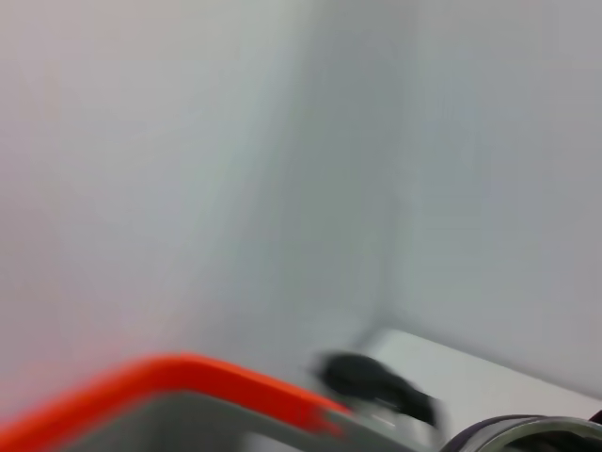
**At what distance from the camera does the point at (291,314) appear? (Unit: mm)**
Depth: 557 millimetres.

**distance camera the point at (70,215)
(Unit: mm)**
It's about 316 millimetres away.

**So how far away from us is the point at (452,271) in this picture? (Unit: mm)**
Around 895 millimetres.

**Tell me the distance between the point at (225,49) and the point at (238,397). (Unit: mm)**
The distance is about 239 millimetres.

